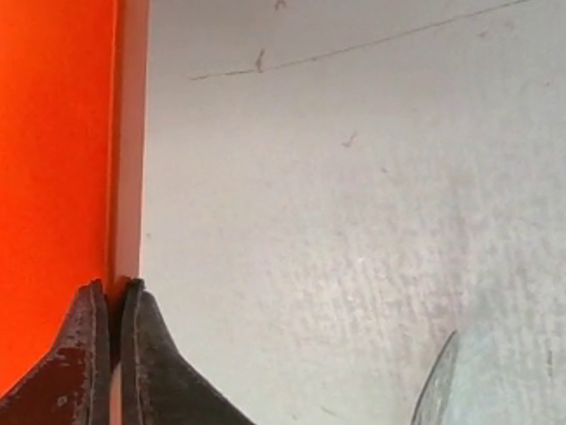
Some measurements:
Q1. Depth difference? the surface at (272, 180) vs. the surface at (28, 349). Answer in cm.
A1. Approx. 7.6 cm

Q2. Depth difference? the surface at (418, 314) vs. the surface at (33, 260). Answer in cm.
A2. Approx. 8.8 cm

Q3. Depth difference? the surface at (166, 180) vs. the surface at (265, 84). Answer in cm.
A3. Approx. 4.2 cm

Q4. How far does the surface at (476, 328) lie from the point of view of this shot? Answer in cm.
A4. Approx. 25.2 cm

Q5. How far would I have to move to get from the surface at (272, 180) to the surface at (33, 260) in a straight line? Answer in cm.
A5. Approx. 10.6 cm

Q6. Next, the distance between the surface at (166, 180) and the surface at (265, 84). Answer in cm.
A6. Approx. 6.3 cm

